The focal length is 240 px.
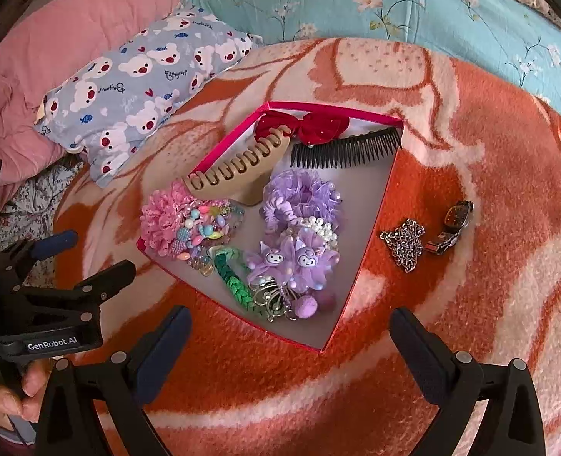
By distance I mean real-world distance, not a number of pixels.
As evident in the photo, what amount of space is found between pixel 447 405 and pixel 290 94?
0.461 m

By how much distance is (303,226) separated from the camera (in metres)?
0.182

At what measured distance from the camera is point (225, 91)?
1.525 feet

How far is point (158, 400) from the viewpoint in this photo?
153 millimetres

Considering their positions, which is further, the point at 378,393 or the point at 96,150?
the point at 96,150

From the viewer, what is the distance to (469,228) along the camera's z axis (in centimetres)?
18.7

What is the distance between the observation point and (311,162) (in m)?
0.271

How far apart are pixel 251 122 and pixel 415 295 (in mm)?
307

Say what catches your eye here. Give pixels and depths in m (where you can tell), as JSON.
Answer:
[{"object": "white floor", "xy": [361, 190], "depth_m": 0.231}, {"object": "pink quilt", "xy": [72, 32]}, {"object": "silver chain", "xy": [405, 243]}, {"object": "wristwatch", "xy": [451, 224], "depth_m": 0.197}, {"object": "bear-print pillow", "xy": [142, 85], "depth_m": 0.365}]

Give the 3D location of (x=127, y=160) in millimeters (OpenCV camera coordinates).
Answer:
(-327, -147, 412)

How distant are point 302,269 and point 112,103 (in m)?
0.486

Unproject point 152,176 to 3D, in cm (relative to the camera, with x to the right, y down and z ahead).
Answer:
(-20.6, -8.4, 33.5)

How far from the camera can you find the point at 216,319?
0.189 meters

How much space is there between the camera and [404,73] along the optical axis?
342mm

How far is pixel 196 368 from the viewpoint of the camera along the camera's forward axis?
0.534 ft

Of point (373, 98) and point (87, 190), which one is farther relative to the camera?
point (87, 190)

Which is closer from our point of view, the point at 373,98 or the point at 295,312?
the point at 295,312

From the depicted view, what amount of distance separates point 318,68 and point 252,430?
573mm
